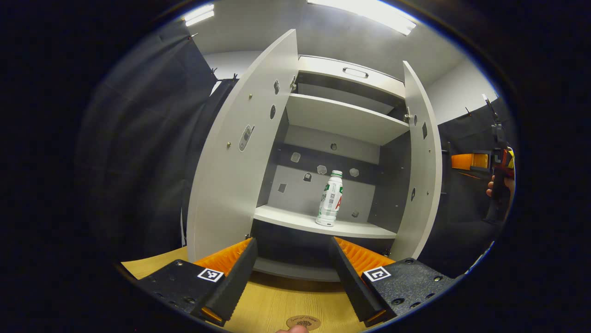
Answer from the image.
The point at 351,229 nearer to the lens than the point at 247,148?
Answer: no
Please report the distance between the lens and the point at 352,190. No need to be exact.
Answer: That's 66 centimeters.
How far back from the lens is the point at 334,277? No need to be exact.
Answer: 35 centimeters.
Of the point at 320,113 and the point at 307,194, which has the smaller depth?
Answer: The point at 320,113 is the nearer one.
Not the pixel distance, the real one: how far is the point at 320,113 from the point at 247,148? No need to be exact.
Answer: It comes to 40 centimeters.
how far away is the point at 352,190 from the point at 307,194
No need to be exact.
Answer: About 22 centimeters, straight-line.
